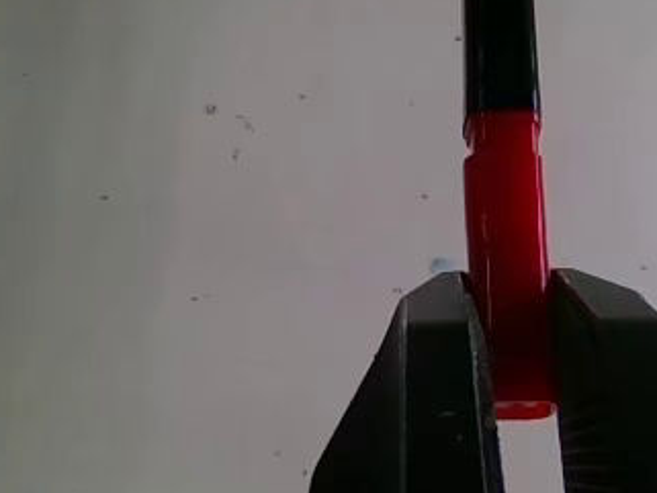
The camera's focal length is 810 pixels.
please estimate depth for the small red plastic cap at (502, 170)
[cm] 10.2 centimeters
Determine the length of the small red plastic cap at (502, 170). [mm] 39 millimeters
